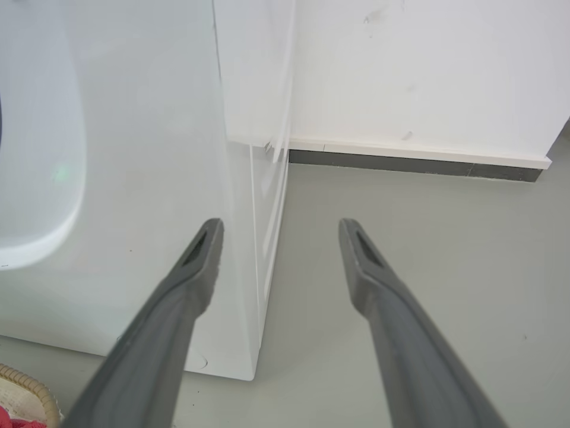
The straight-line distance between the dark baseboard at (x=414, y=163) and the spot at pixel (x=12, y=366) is 938 mm.
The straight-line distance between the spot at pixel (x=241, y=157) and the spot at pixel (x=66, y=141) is 112 mm.
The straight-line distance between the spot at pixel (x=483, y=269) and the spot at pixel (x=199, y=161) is 632 mm.
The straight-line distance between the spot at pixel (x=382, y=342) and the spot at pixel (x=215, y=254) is 56 mm.
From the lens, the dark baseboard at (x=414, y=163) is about 803 mm away.
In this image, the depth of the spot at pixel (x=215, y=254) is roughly 96 mm.
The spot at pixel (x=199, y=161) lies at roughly 158 mm from the camera.
